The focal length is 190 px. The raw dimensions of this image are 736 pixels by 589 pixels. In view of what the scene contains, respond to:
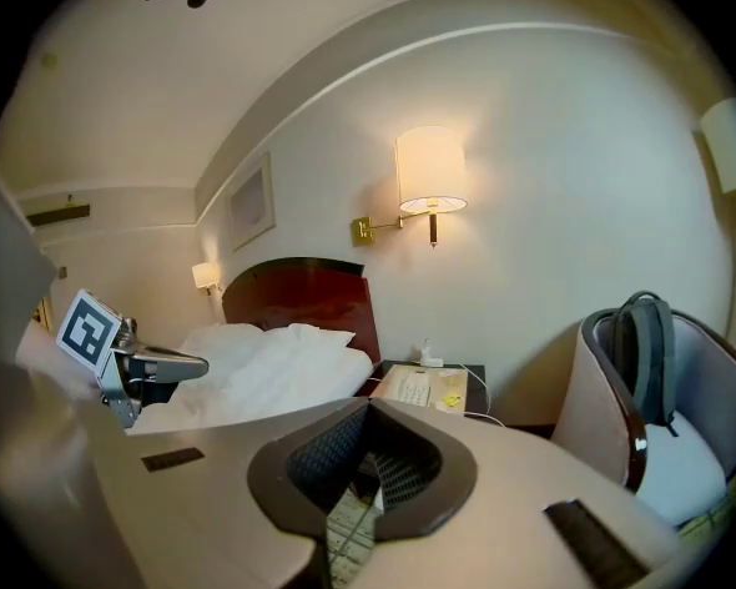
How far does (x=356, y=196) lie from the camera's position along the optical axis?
0.900 meters

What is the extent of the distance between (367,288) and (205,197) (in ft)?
8.750

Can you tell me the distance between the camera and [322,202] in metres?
1.002

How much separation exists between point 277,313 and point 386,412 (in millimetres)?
1467

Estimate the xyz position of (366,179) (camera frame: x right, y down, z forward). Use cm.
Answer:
(-0.8, -57.4, 85.5)

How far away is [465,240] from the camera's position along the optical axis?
0.713 meters

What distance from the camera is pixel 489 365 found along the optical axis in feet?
2.461

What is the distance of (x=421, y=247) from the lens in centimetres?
80.8

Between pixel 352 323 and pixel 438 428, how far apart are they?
98.9 centimetres

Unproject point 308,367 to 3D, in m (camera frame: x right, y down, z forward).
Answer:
(-0.245, 0.301, 0.723)

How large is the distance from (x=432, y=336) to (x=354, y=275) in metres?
0.496

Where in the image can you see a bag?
[648,352]

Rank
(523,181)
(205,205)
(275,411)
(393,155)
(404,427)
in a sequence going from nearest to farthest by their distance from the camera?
1. (404,427)
2. (275,411)
3. (523,181)
4. (393,155)
5. (205,205)

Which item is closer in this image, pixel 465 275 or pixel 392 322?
pixel 465 275

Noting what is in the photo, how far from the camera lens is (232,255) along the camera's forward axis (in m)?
1.634

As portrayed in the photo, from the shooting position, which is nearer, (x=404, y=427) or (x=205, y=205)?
(x=404, y=427)

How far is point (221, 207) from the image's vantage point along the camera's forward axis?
1.635 m

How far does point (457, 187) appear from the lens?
52.5 cm
